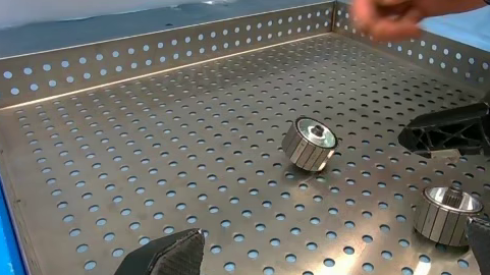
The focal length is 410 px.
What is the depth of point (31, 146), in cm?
30.9
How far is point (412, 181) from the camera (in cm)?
30.6
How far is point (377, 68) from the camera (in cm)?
46.0
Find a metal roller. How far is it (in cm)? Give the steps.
Position in the image: (309, 144)
Edges: (287, 131), (329, 156)
Span in the image = √((329 − 287)² + (156 − 131)²) = 49 px
Physical span ≈ 3.7 cm
Distance = focal length × physical span / span in the image = 410 × 3.7 / 49 = 31.0 cm
